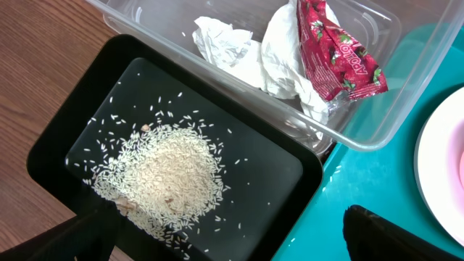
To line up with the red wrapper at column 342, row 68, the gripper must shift right.
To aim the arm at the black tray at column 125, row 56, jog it 130 mm left and 28 mm up.
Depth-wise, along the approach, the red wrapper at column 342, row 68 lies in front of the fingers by 142 mm.
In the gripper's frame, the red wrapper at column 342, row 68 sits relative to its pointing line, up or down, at 30 mm up.
